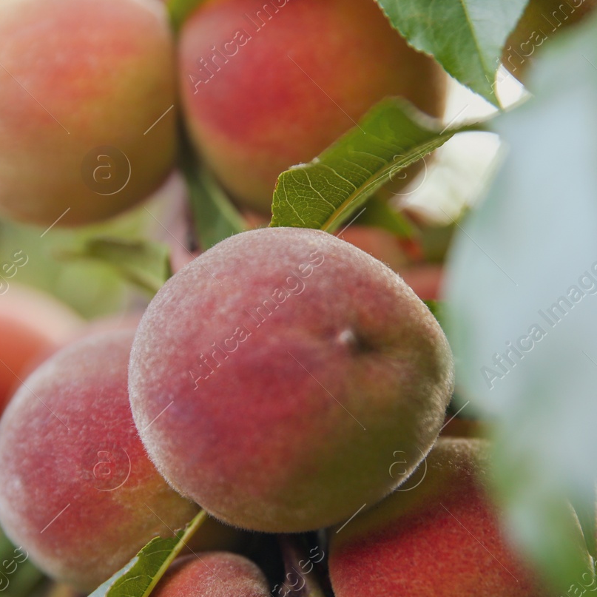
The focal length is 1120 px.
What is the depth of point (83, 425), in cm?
29.1
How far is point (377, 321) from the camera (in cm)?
24.5
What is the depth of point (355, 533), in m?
0.28
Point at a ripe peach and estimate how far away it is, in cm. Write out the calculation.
Position in the image: (288, 379)
Endpoints: (129, 385), (449, 375)
Size in the image = √((449 - 129)² + (385 - 375)²) = 320 px
Physical size ≈ 6.9 cm
Depth = focal length × physical size / size in the image = 1120 × 6.9 / 320 = 24.1 cm
